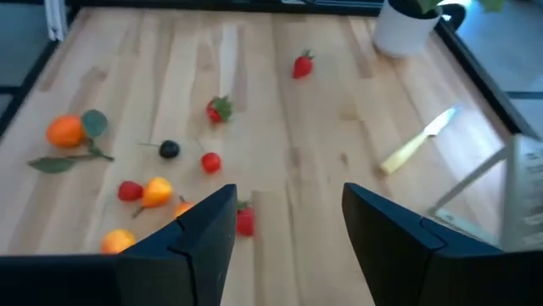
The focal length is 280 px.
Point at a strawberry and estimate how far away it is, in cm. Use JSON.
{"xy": [302, 69], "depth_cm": 45.0}
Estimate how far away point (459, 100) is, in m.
0.461
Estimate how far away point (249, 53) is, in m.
0.493
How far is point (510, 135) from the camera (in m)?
0.424
